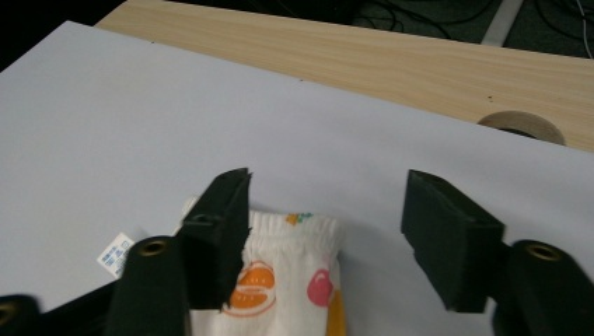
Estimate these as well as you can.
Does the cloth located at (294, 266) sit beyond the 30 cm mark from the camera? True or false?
False.

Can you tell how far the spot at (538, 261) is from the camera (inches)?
Depth: 2.5 in.

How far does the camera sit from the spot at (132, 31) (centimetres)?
Roughly 41.3 cm from the viewpoint.

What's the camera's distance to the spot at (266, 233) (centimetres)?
15.1 cm.

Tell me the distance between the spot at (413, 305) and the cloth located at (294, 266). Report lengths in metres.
They're about 0.057 m apart.

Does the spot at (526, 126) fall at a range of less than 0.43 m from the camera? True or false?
True.

